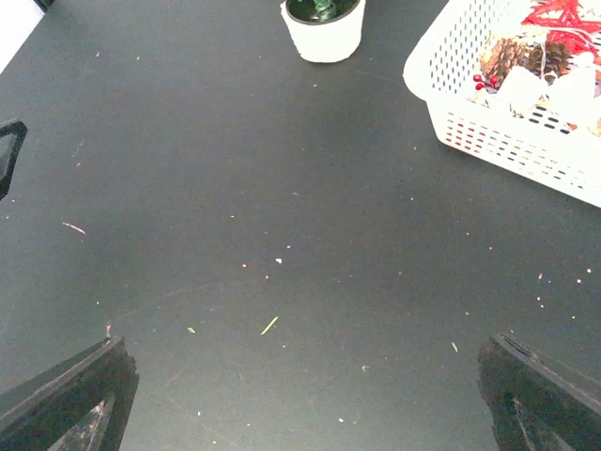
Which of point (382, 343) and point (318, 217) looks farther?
point (318, 217)

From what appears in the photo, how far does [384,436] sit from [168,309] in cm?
24.2

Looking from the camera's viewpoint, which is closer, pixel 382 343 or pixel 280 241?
pixel 382 343

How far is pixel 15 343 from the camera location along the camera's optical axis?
16.07 inches

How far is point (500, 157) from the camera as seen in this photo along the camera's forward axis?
14.08 inches

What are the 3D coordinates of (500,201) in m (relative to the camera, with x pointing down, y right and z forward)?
(-0.025, 0.206, 0.368)

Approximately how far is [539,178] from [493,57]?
0.470 ft

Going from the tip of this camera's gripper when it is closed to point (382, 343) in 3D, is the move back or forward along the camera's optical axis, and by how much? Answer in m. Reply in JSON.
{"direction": "forward", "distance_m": 0.237}

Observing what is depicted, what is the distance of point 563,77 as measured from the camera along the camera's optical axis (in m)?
0.366

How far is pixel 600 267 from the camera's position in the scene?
32.4cm

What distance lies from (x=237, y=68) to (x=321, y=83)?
13.3 centimetres

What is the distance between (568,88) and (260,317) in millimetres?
381

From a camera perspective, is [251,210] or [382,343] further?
[251,210]

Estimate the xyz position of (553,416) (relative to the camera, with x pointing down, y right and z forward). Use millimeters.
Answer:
(35, 48, 67)

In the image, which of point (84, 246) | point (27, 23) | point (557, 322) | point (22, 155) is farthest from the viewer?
point (27, 23)

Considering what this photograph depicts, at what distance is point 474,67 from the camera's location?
413mm

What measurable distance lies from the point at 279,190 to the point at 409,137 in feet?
0.530

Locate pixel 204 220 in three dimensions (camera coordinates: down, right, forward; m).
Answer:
(-0.007, -0.108, 0.428)

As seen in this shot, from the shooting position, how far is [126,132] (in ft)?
1.695

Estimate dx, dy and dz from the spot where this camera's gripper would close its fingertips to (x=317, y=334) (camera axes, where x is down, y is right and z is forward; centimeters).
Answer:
(6.8, 1.7, 25.2)

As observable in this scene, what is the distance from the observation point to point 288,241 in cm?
39.6

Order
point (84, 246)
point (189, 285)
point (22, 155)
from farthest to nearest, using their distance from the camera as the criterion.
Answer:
point (22, 155) → point (84, 246) → point (189, 285)

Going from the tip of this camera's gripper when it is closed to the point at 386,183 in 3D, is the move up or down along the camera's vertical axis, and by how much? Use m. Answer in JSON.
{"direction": "up", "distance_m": 0.080}

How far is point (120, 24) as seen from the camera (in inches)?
25.05

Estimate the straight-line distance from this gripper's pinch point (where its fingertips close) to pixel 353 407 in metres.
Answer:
0.256

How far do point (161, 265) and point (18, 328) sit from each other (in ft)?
0.594

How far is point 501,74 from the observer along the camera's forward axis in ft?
1.301
